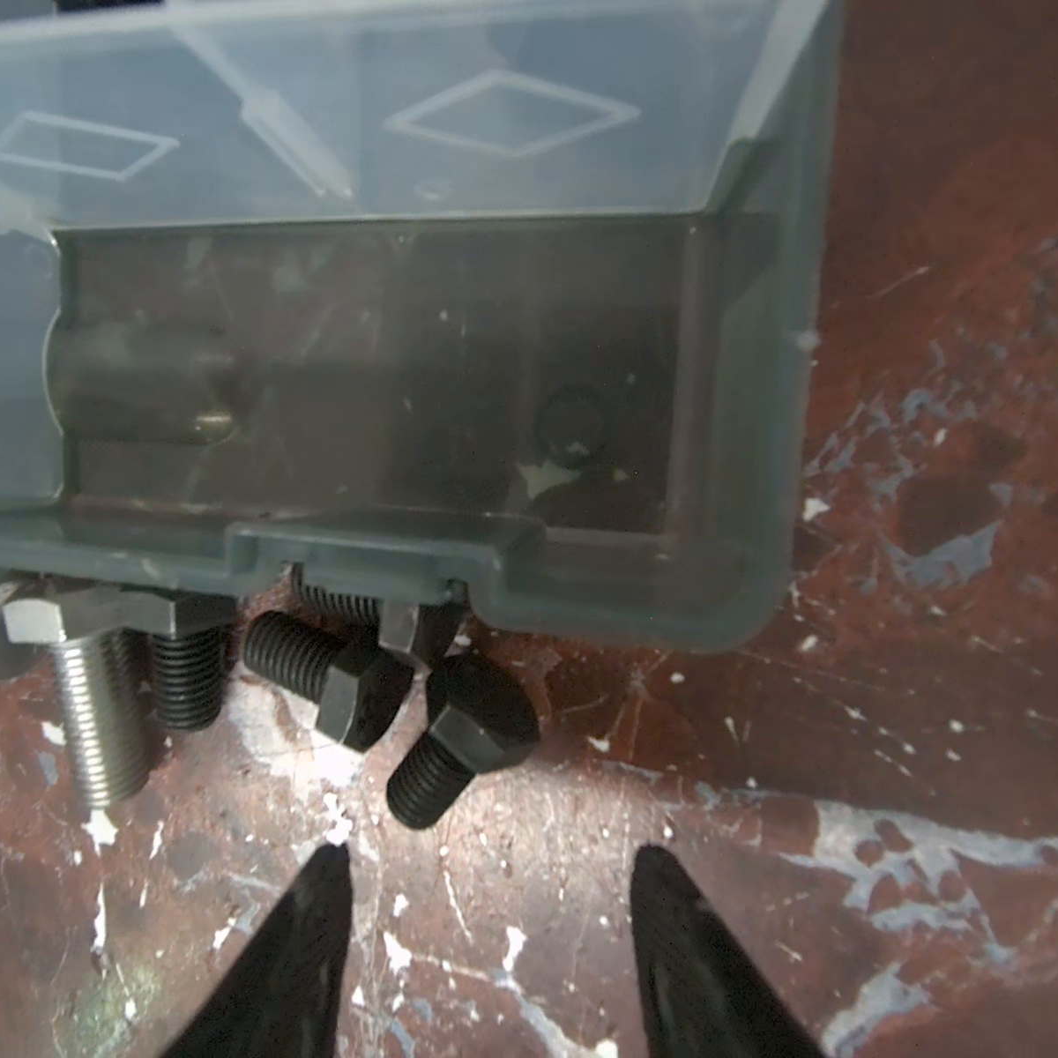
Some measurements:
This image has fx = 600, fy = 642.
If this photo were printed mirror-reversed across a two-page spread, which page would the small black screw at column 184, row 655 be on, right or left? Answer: right
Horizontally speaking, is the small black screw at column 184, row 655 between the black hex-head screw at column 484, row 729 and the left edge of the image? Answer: yes
